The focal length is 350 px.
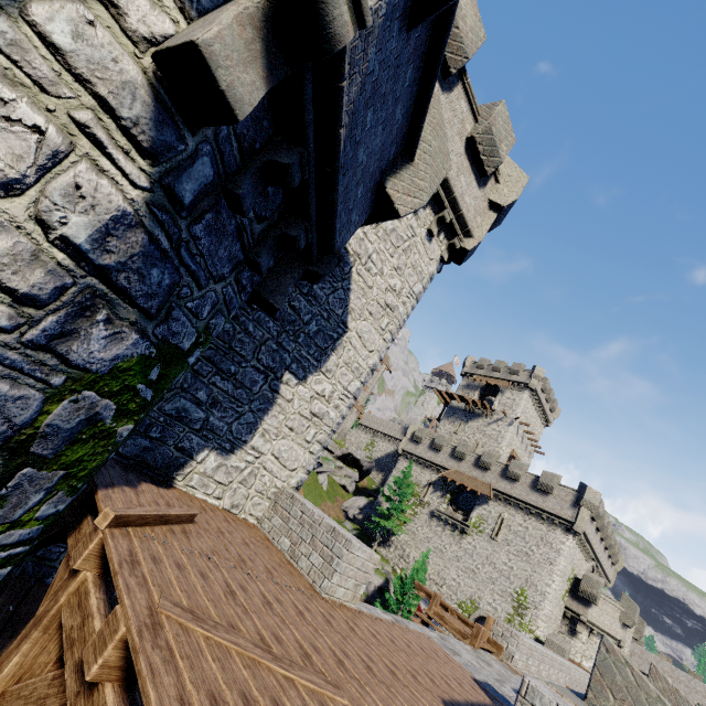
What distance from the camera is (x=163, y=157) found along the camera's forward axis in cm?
262

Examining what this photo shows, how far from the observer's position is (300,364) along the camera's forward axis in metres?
8.20

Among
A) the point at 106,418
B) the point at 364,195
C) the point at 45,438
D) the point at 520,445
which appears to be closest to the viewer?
the point at 45,438

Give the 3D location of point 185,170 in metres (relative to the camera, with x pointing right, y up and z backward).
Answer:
(-1.34, 1.46, -2.83)

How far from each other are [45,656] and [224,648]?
193 cm

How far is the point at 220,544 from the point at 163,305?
3775 mm

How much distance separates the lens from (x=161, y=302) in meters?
3.42

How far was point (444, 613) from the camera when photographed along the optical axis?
13.0 metres

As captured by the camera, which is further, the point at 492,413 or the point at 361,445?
the point at 361,445

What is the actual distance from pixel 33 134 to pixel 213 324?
2.63 m

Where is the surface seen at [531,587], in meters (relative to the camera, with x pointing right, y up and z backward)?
(14.90, -19.60, -29.52)

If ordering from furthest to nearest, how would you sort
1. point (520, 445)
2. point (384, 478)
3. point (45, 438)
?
1. point (384, 478)
2. point (520, 445)
3. point (45, 438)

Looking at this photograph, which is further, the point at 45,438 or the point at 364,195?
the point at 364,195

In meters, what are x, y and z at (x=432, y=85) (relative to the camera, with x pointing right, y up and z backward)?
(1.09, 3.65, -4.82)

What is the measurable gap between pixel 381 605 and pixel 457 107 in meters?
31.7

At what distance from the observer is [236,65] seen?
2352 mm

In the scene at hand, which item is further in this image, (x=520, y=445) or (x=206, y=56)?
(x=520, y=445)

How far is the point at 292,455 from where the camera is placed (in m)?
8.36

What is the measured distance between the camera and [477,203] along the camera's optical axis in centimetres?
1145

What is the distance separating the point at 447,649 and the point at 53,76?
1164cm

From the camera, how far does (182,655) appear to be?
254 centimetres

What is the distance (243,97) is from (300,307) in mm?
5650

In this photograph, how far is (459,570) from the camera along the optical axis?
3319 centimetres
